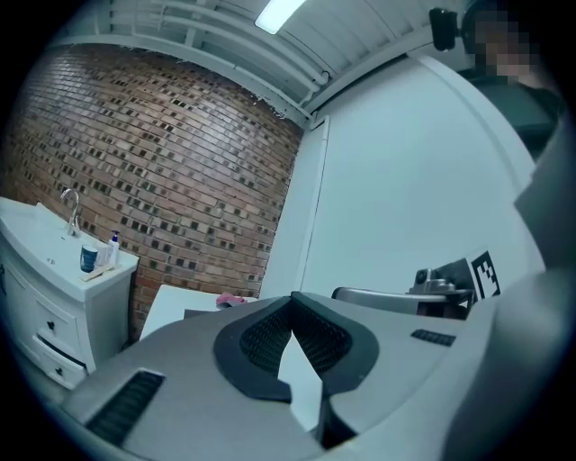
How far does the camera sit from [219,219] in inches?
32.90

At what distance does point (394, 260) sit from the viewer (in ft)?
1.311

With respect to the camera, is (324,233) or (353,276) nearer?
(353,276)

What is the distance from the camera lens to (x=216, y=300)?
61.2 cm

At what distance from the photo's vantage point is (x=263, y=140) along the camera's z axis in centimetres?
103.7

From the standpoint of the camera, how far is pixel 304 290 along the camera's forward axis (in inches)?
25.82

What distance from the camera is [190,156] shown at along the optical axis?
2.337ft

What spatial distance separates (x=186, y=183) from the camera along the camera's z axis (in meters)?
0.709

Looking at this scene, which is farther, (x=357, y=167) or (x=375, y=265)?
(x=357, y=167)

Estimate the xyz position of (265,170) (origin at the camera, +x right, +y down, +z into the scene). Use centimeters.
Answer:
(-19.6, -48.0, 104.5)

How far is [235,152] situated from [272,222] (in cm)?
61.3

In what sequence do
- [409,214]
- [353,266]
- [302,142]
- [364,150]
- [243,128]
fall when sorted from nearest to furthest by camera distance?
[409,214], [353,266], [364,150], [243,128], [302,142]

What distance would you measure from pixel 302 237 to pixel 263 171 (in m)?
0.631

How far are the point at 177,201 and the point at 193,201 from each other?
3.93 inches

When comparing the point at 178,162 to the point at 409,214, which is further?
the point at 178,162

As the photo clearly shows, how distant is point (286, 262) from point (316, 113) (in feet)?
5.211

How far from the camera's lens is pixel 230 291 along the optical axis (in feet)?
2.797

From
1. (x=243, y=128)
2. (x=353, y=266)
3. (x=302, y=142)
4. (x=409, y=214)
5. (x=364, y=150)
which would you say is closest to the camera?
(x=409, y=214)

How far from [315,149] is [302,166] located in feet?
0.566

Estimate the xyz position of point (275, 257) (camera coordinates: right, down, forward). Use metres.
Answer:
(-0.096, 0.200, 0.968)

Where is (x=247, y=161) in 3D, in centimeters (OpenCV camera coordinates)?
(-31.7, -52.4, 95.9)

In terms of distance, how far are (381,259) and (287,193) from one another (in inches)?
35.26

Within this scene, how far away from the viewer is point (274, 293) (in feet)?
2.771
